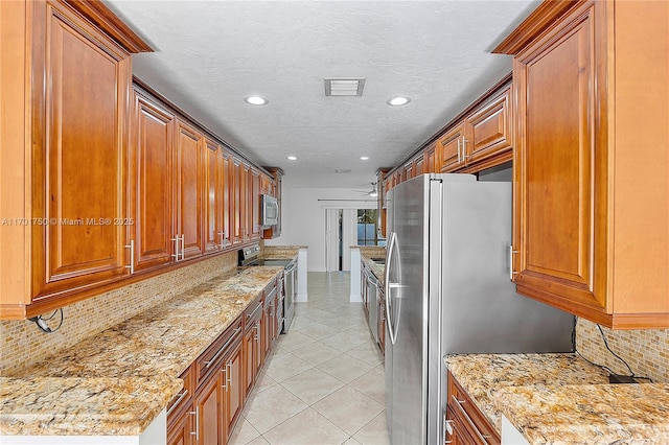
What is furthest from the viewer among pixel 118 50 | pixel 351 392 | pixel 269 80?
pixel 351 392

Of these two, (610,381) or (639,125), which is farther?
(610,381)

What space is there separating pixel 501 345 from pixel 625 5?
139cm

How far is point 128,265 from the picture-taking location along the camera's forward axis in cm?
147

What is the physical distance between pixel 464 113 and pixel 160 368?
7.48 feet

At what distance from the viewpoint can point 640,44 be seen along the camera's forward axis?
97 centimetres

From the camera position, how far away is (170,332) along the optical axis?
176 centimetres

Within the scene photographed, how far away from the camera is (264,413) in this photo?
8.44 feet

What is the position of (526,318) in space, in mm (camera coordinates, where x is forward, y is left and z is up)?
(1581, -945, -471)

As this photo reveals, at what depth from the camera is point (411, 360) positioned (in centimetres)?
176

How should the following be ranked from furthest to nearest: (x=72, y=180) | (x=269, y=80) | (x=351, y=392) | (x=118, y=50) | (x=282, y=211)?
(x=282, y=211) > (x=351, y=392) > (x=269, y=80) > (x=118, y=50) > (x=72, y=180)

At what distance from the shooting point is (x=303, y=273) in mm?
5949

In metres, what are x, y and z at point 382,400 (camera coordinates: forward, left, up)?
(2.75, -0.41, -1.53)

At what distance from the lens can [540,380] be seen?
4.22 ft

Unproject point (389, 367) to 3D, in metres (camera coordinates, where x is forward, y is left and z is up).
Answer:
(2.29, -0.39, -1.03)

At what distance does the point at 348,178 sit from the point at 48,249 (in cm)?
563

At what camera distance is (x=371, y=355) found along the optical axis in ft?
12.0

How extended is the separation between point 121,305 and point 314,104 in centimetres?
175

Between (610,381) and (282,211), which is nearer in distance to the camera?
(610,381)

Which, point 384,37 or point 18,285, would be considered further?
point 384,37

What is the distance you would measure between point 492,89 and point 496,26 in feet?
1.82

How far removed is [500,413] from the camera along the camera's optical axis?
1.11m

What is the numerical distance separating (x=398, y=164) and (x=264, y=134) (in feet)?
6.80
